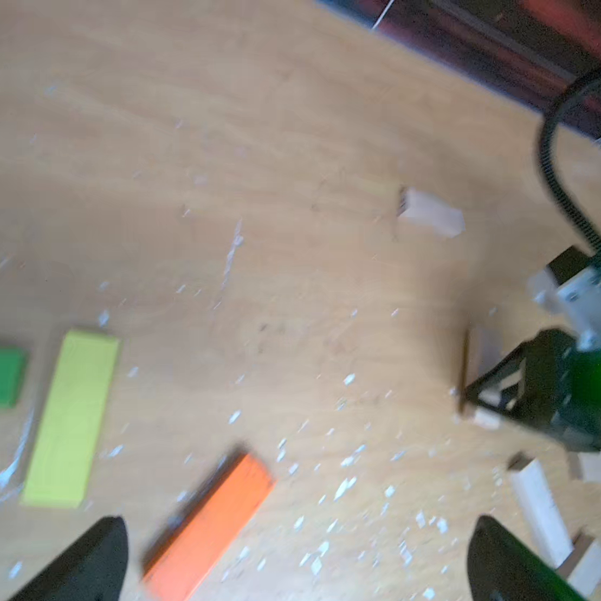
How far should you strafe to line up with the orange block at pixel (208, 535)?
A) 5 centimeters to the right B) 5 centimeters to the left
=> B) 5 centimeters to the left
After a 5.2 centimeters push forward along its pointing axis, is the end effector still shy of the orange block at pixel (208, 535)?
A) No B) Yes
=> B) Yes
